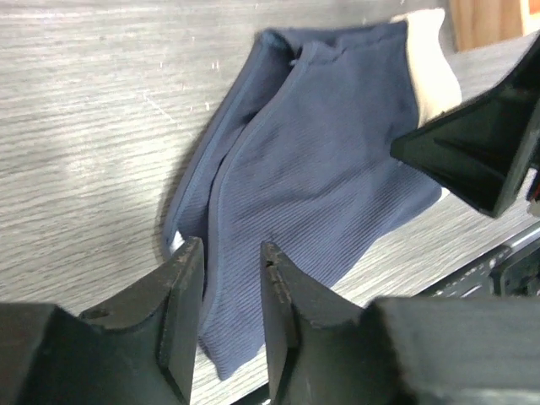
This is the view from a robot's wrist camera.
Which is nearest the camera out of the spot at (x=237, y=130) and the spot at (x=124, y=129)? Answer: spot at (x=124, y=129)
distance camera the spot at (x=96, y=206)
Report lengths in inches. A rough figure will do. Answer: 7
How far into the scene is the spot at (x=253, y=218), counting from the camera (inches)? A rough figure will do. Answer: 8
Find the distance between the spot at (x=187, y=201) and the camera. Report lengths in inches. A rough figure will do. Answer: 7
